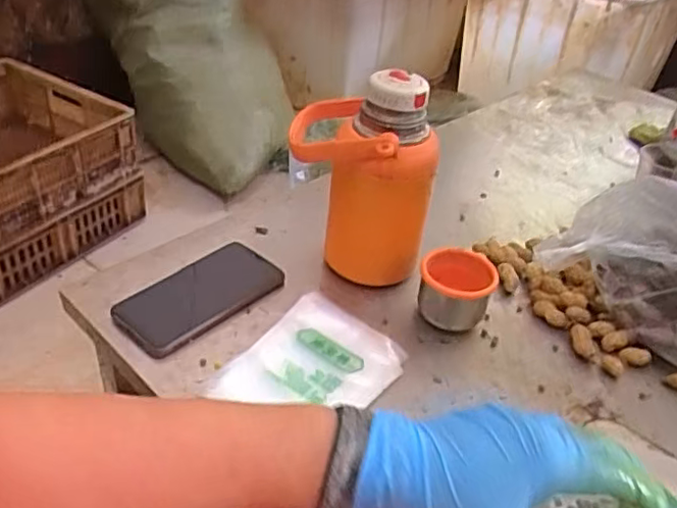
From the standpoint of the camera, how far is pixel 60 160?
1279mm

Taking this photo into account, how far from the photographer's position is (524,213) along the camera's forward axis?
804 millimetres

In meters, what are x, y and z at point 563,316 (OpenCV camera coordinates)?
(0.217, 0.061, 0.624)

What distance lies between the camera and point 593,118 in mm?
1056

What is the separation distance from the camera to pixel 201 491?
296 mm

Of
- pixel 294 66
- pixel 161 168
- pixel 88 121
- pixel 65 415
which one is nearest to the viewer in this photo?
pixel 65 415

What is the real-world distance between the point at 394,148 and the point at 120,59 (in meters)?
1.446

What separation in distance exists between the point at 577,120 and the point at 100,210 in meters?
0.979

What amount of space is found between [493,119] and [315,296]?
1.735 ft

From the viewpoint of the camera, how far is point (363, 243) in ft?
2.081

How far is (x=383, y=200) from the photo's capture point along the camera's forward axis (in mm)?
594

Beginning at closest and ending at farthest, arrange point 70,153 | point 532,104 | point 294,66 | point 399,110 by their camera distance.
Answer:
point 399,110
point 532,104
point 70,153
point 294,66

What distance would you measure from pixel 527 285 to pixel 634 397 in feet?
0.499

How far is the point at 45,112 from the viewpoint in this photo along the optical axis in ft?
5.245

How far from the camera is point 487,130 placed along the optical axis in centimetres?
97.1

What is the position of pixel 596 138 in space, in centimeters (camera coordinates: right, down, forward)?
(39.9, -17.8, 99.7)

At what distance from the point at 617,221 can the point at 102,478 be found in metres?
0.527

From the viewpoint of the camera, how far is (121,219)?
1.475 m

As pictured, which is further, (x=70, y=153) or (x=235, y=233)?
(x=70, y=153)

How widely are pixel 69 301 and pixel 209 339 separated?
5.77 inches

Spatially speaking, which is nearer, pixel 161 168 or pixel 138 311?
pixel 138 311

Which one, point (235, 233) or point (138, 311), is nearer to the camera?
point (138, 311)

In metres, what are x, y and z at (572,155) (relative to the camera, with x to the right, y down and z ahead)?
(0.341, -0.144, 0.943)
